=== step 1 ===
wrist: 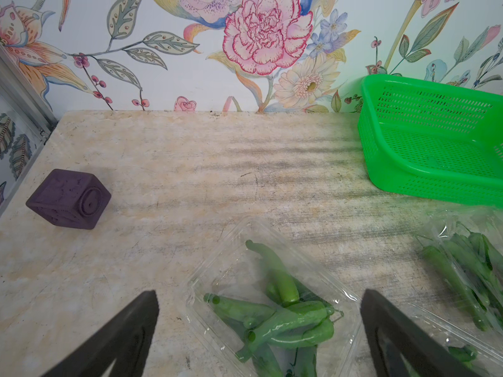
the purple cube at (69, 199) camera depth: 28.0 cm
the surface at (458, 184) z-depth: 32.2 cm
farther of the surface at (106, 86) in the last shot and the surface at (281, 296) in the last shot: the surface at (106, 86) in the last shot
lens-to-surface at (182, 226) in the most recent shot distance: 32.4 cm
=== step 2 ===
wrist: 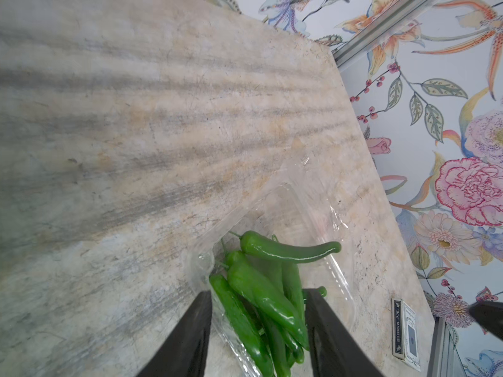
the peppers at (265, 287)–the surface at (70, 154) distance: 17.3 cm
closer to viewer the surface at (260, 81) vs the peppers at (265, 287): the peppers at (265, 287)
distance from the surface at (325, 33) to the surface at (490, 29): 31.4 cm
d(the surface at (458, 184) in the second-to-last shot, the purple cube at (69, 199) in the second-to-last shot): 56.2 cm
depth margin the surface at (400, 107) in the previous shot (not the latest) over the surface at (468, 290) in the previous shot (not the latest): 20.8 cm
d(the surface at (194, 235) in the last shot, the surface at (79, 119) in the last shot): 12.5 cm
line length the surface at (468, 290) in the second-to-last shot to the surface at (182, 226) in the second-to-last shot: 39.0 cm
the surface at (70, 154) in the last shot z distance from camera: 15.9 cm
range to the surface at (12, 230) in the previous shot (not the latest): 30.6 cm
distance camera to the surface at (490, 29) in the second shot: 38.8 cm
